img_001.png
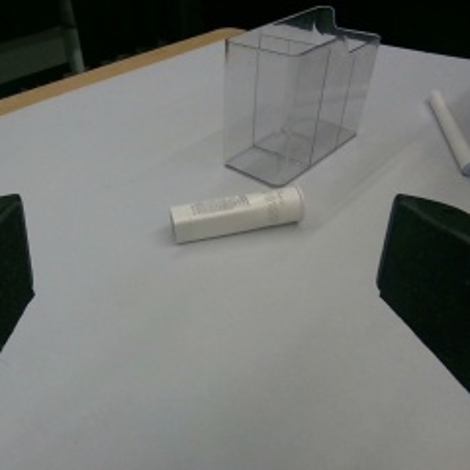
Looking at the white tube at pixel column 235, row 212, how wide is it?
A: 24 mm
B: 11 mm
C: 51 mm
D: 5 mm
A
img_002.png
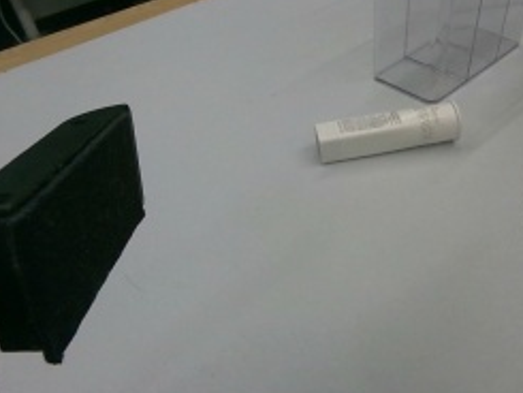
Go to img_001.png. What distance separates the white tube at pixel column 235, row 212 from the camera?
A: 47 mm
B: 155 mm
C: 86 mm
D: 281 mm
D
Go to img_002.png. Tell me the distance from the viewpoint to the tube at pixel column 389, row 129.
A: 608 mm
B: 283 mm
B
